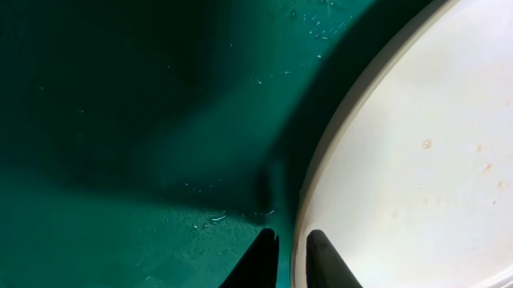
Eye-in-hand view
What move do the gripper fingers need, in their own frame, to reach the white plate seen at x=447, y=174, in centimetres?
6.4 cm right, 0.7 cm up and 3.0 cm forward

